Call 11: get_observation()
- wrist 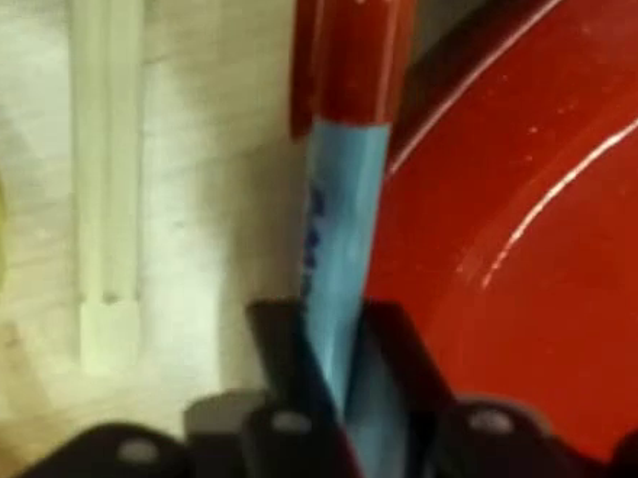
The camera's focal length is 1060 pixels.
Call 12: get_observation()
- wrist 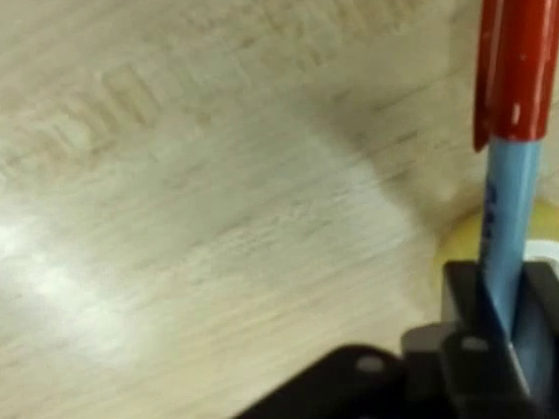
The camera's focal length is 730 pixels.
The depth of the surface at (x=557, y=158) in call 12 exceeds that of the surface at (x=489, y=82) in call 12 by 41 mm.
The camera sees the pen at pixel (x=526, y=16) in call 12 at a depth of 129 mm.
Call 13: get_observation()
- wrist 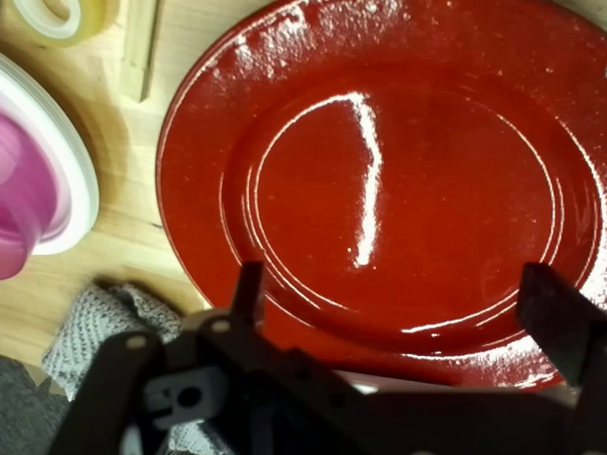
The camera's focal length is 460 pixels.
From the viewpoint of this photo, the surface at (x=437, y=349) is 280 mm away.
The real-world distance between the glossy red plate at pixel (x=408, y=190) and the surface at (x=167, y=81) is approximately 137 mm.
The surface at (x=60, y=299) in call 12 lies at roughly 201 mm from the camera.
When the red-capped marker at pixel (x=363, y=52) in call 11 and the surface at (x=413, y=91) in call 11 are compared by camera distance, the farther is the surface at (x=413, y=91) in call 11.
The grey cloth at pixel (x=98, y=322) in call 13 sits 347 mm from the camera.
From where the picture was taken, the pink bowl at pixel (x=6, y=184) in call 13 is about 259 mm away.
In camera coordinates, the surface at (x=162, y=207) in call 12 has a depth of 187 mm.
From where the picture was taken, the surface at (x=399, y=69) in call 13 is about 201 mm away.
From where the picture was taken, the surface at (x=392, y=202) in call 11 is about 196 mm away.
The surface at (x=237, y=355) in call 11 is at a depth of 238 mm.
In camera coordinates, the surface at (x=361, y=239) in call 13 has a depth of 263 mm.
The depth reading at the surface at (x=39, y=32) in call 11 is 188 mm.
